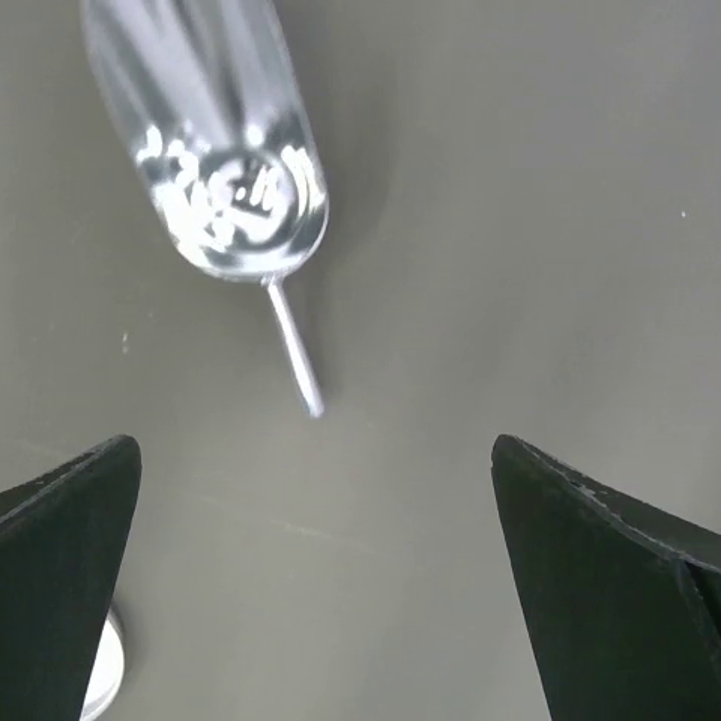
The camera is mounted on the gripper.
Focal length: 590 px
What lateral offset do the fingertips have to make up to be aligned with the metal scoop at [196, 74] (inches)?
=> left 1.8
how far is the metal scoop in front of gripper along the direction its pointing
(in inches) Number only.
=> 5.5
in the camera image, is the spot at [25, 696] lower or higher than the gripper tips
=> lower
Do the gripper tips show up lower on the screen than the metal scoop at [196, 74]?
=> yes
